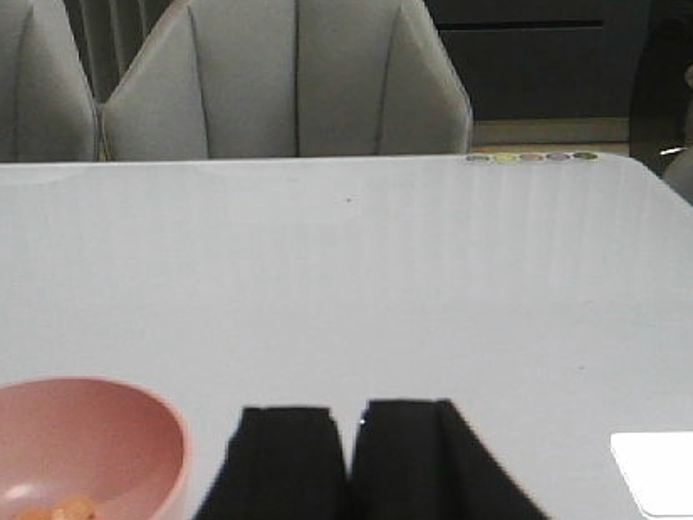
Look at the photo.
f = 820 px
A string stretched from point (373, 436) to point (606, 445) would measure 35.5 cm.
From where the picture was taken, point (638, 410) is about 45.8 cm away.
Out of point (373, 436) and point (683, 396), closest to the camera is point (373, 436).
